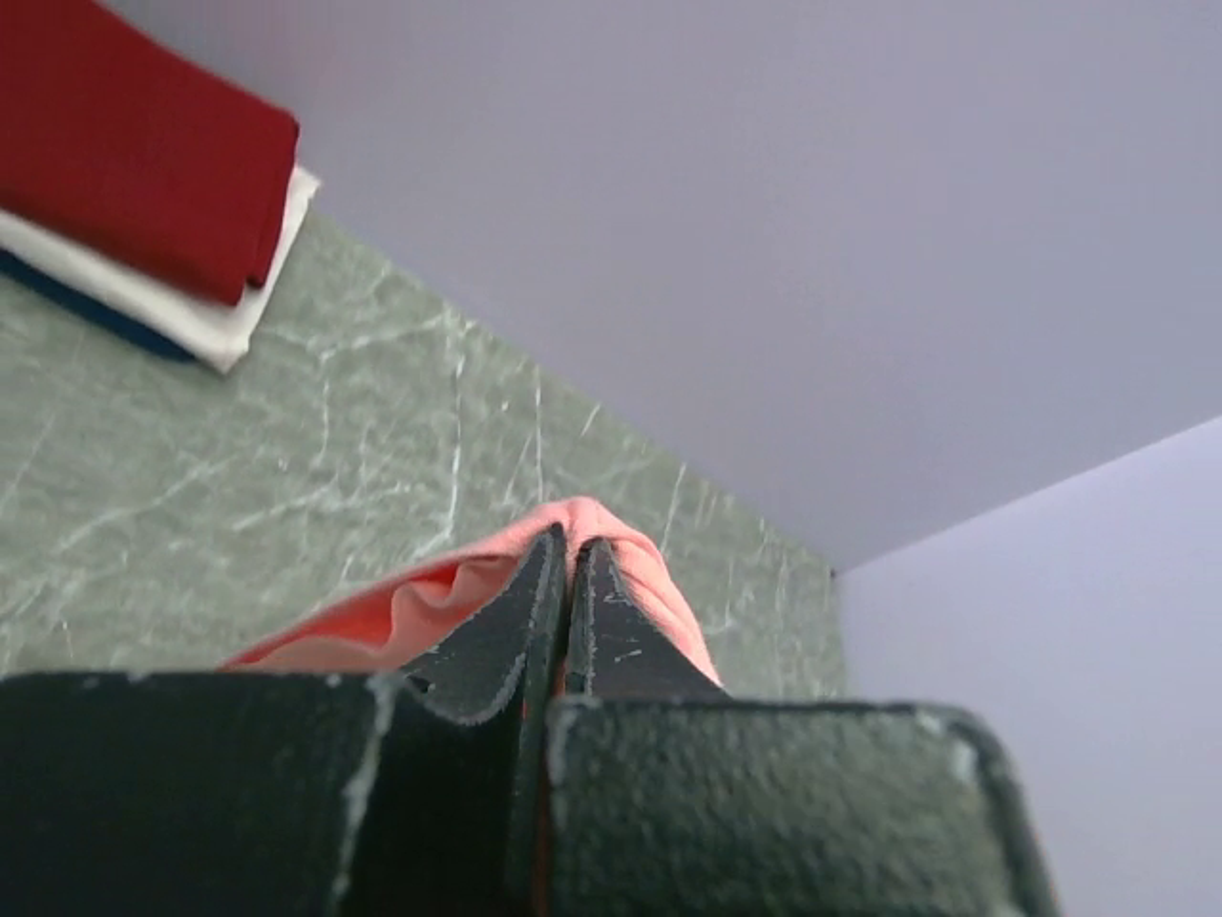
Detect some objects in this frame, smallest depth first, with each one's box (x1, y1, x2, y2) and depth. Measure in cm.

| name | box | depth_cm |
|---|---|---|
| red folded cloth | [0, 0, 298, 306] | 49.5 |
| white folded cloth | [0, 166, 321, 373] | 51.7 |
| dark blue folded cloth | [0, 250, 195, 361] | 52.0 |

